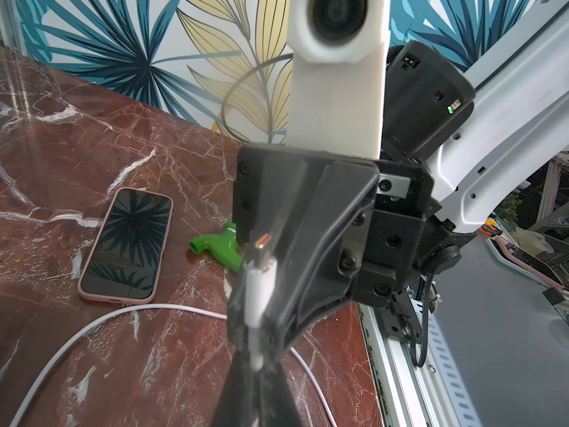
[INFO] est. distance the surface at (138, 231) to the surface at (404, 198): 11.5 in
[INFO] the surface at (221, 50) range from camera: 19.8 in
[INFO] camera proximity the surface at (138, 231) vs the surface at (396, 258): the surface at (396, 258)
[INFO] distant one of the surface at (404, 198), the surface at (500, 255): the surface at (500, 255)
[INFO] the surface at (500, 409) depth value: 15.3 in
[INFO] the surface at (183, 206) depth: 14.7 in
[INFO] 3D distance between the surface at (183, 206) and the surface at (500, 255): 30.0 in
